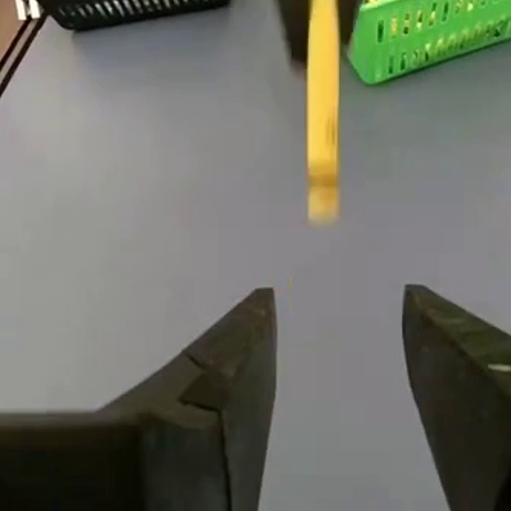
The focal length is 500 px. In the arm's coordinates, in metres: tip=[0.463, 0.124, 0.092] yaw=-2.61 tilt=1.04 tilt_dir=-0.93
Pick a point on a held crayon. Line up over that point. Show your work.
Held crayon: at (323, 89)
Where the gripper would land: (367, 439)
Gap right in the picture ~ 0.001 m
Gap up in the picture ~ 0.057 m
Picture right, in the arm's axes = (cos(yaw), sin(yaw)) = (cos(-2.61), sin(-2.61)) = (-0.862, -0.507)
Picture up, in the arm's axes = (-sin(yaw), cos(yaw)) = (0.507, -0.862)
Move = gap right * picture right + gap up * picture up = 0.001 * (-0.862, -0.507) + 0.057 * (0.507, -0.862) = (0.028, -0.050) m
Target = tip + move = (0.463, 0.124) + (0.028, -0.050) = (0.491, 0.074) m
Distance to move = sqrt(0.028**2 + (-0.050)**2) = 0.057 m
Already lined up (within 0.02 m)? 0.057 >= 0.02, so no
